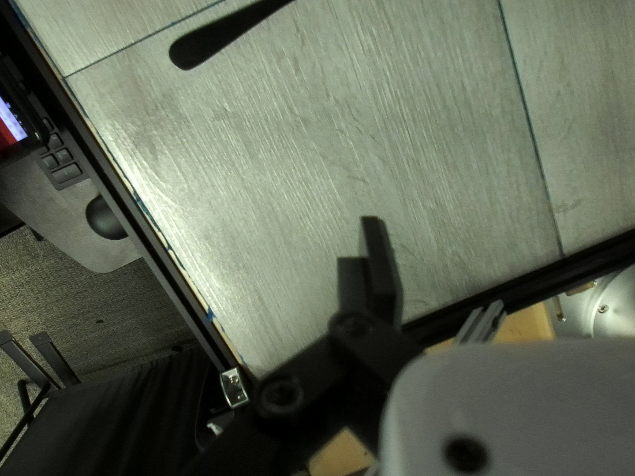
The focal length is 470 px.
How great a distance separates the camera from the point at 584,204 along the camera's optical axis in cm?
41.0

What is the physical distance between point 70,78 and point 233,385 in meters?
0.30

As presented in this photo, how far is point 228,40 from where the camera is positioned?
337mm

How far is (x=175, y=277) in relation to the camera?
41.5cm

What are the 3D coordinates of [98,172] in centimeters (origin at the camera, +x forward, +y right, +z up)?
(37.8, -17.3, 5.2)

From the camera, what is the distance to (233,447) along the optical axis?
9.1 centimetres

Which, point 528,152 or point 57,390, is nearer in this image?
point 528,152

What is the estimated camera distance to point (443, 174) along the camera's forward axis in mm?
391

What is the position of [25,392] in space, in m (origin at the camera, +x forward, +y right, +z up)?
(1.563, -0.950, -0.504)

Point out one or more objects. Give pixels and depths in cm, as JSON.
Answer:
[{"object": "black frame rail", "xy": [128, 204], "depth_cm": 38.6}]

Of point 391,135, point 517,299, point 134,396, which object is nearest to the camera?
point 391,135

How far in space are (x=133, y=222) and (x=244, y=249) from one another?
0.308 ft

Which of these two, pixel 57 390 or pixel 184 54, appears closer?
pixel 184 54

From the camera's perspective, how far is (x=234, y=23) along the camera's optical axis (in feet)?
1.09

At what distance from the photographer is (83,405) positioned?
129.3 centimetres

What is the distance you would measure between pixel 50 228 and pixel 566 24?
0.63m

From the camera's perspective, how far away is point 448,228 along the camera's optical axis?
411 millimetres

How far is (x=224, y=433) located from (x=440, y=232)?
344mm
